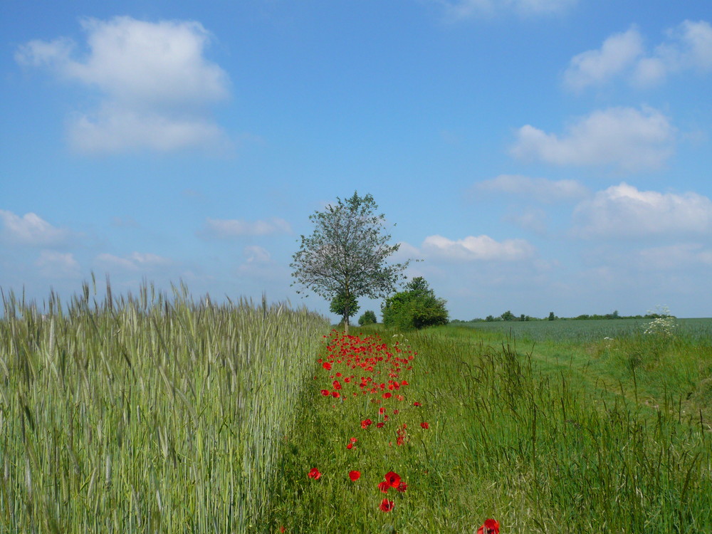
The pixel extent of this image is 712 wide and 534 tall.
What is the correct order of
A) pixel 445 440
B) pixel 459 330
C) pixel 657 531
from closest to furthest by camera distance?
1. pixel 657 531
2. pixel 445 440
3. pixel 459 330

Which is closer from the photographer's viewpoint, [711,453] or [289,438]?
[711,453]

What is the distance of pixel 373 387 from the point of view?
6020 millimetres

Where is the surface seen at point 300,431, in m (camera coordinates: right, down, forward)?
(-0.57, 1.70, 4.98)

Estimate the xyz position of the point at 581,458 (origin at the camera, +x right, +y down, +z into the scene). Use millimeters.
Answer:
(1462, 1240, 3117)

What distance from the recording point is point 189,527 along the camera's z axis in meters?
2.12

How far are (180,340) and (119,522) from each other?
860mm

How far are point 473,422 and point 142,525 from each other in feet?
9.72

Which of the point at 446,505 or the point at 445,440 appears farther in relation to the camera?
the point at 445,440

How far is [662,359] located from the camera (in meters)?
9.44

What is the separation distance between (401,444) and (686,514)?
2.08 meters

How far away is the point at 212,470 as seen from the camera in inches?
88.3

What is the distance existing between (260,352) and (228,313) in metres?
0.50

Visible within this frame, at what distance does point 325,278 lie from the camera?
2273 cm

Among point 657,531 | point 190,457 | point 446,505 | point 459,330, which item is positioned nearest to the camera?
point 190,457

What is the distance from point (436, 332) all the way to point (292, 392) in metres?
14.4

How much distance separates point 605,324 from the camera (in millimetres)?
28422

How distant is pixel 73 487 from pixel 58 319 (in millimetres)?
1171

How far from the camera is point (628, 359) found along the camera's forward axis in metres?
9.91

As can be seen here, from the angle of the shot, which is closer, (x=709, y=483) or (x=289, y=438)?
(x=709, y=483)

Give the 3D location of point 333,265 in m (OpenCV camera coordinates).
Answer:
(-1.04, -0.08, 22.33)

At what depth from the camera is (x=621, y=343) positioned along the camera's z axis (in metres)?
11.4

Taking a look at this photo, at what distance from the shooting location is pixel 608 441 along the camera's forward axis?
3.39 meters
